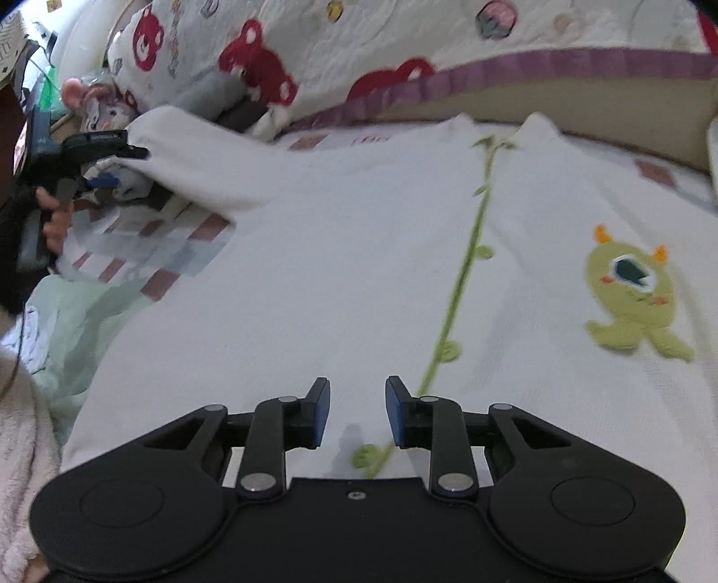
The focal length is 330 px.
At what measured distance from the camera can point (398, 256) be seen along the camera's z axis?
0.294 m

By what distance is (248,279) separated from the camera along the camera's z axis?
1.087 ft

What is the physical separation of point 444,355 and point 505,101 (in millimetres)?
464

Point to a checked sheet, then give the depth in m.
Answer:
(171, 242), 0.467 m

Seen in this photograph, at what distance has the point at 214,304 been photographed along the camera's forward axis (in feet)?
1.042

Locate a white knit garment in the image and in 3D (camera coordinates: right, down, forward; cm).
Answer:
(337, 269), at (-1.6, -3.2, 30.5)

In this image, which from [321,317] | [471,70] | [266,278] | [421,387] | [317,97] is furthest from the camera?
[317,97]

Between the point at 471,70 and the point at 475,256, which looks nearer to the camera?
the point at 475,256

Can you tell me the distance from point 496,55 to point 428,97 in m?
0.152

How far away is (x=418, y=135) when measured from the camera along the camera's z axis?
46.3cm

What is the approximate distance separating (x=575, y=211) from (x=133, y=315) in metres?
0.514

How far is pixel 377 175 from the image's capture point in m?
0.407

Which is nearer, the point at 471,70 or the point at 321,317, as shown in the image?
the point at 321,317

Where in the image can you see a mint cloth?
(76,323)

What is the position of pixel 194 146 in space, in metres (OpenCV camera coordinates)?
(-0.263, -0.259, 0.460)

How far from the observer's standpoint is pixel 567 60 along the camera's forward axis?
31.3 centimetres

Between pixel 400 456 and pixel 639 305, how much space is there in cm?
21.7

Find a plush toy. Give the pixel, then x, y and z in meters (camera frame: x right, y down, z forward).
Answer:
(103, 108), at (-0.780, -0.611, 0.680)

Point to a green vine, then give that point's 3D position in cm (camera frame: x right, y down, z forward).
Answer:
(470,253), at (9.9, -4.4, 27.2)

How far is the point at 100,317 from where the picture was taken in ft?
1.218

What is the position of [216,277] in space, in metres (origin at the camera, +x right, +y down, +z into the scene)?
(-0.156, -0.030, 0.356)

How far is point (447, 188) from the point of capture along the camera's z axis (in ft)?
1.140
